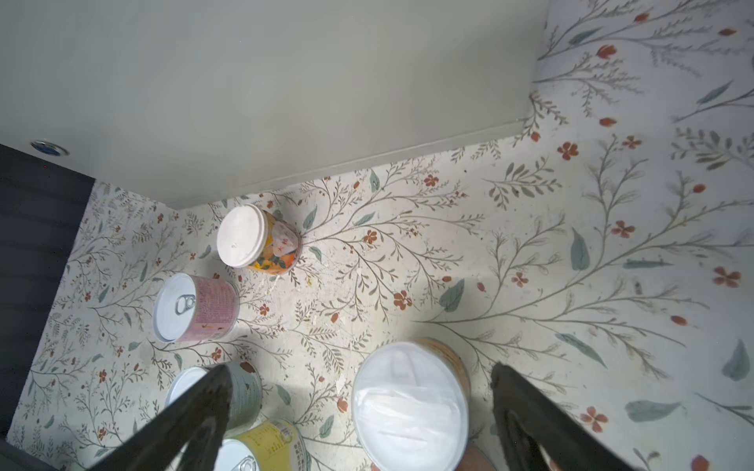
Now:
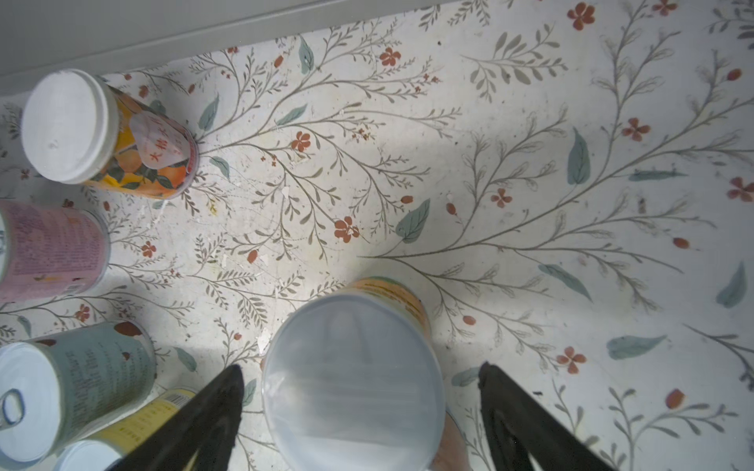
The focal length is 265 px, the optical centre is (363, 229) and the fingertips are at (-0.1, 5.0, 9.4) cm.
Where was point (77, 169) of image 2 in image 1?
[244, 259]
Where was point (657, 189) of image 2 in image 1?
[649, 275]
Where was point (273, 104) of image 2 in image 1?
[352, 212]
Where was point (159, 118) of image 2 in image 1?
[283, 224]
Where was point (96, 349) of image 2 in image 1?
[233, 378]
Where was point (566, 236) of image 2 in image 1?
[576, 311]
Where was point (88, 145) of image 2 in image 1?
[252, 246]
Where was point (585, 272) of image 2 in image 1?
[597, 341]
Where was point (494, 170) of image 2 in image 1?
[512, 259]
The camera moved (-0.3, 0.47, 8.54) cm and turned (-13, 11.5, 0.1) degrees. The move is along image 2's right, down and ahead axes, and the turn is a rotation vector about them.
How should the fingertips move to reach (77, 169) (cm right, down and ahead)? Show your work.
In image 1: (244, 259)
Lens distortion: small
Corrected for the turn = (244, 259) rotated by (13, -11.5, -0.1) degrees = (173, 199)
Shift in x = 173 - 77 = 96 px
Pixels from centre = 173 - 363 = -190 px
Depth = (focal length * move right - pixels from centre * move ahead) / shift = (265 * (-0.3) - (-190) * 8.54) / 96 = (-79.5 - (-1622.6)) / 96 = 1543.1 / 96 = 16.1 cm
Right of the camera ~ -17.4 cm
Down from the camera ~ -3.4 cm
From the fingertips = (right, down, depth) - fingertips = (-17.4, -3.4, 16.1) - (-0.1, 5.0, 9.4) = (-17.3, -8.4, 6.7) cm
Between the fingers? no
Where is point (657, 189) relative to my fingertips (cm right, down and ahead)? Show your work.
In image 1: (649, 275)
Lens distortion: small
Corrected for the turn = (649, 275) rotated by (13, -11.5, -0.1) degrees = (551, 211)
Shift in x = 551 - 657 = -106 px
Pixels from centre = 551 - 363 = 188 px
Depth = (focal length * move right - pixels from centre * move ahead) / shift = (265 * (-0.3) - 188 * 8.54) / (-106) = (-79.5 - 1605.52) / (-106) = -1685.02 / (-106) = 15.9 cm
Right of the camera = (x - centre x) * depth / focal length = (657 - 363) * 15.9 / 265 = 17.6 cm
Down from the camera = (y - centre y) * depth / focal length = (189 - 229) * 15.9 / 265 = -2.4 cm
From the fingertips = (right, down, depth) - fingertips = (17.6, -2.4, 15.9) - (-0.1, 5.0, 9.4) = (17.7, -7.4, 6.5) cm
Between the fingers? no
